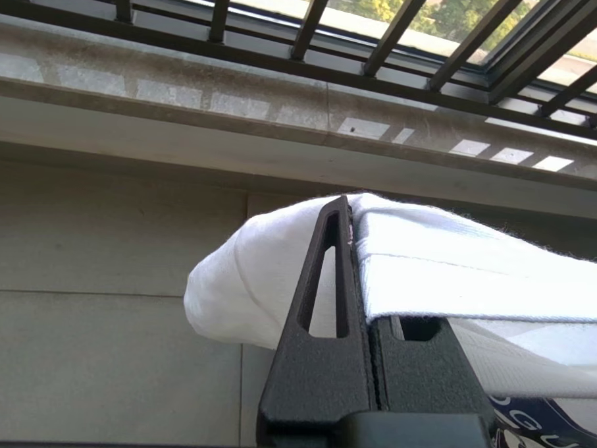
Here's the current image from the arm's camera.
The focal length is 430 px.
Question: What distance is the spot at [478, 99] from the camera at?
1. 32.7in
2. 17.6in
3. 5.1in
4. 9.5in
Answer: 1. 32.7in

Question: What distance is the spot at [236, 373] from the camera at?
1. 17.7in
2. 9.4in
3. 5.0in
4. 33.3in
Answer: 4. 33.3in

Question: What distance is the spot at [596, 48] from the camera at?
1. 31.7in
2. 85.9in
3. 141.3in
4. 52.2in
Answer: 1. 31.7in

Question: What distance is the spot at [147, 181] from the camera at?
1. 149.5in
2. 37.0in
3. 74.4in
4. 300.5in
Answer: 2. 37.0in

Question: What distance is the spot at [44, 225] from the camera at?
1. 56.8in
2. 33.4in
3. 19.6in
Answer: 2. 33.4in

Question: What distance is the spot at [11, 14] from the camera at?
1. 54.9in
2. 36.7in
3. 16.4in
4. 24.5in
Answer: 4. 24.5in

